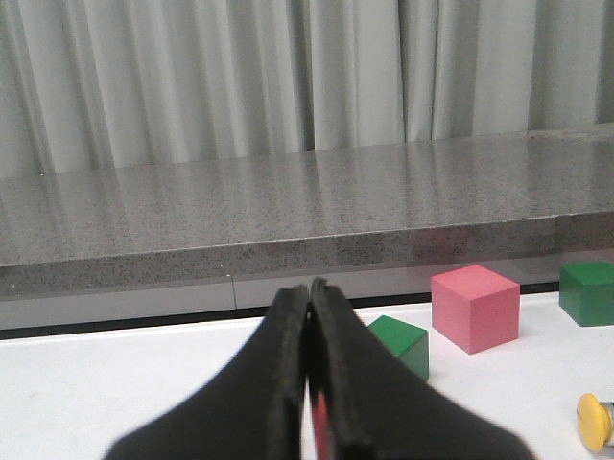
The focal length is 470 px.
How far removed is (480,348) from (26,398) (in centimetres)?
44.5

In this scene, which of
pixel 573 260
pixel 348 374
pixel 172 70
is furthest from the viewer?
pixel 172 70

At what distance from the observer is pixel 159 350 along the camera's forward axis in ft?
1.72

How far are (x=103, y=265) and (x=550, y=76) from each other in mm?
1082

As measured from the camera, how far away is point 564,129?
107.0cm

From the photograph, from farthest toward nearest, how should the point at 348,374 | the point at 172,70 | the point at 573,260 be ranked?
1. the point at 172,70
2. the point at 573,260
3. the point at 348,374

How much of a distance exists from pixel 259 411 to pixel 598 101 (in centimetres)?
128.2

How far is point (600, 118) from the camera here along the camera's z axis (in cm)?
113.2

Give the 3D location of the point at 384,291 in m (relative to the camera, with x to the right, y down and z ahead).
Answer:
(0.092, 0.100, 0.568)

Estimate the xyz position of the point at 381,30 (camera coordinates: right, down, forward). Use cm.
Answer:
(16.5, -39.9, 105.7)

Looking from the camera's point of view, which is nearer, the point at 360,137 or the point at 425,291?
the point at 425,291

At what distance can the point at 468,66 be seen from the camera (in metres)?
1.12

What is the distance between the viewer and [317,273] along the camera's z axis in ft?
1.83

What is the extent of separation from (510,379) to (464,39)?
0.88 meters

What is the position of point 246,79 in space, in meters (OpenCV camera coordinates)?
(-0.143, -0.301, 1.094)

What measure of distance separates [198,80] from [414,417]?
1138 millimetres

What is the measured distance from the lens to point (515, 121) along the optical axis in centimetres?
112.8

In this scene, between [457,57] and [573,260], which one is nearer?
[573,260]

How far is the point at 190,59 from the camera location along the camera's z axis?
1096 millimetres

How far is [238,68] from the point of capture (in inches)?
42.29

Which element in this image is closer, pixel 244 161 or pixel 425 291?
pixel 425 291

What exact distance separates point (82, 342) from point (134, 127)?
704 mm

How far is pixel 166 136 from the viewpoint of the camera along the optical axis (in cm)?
113.8
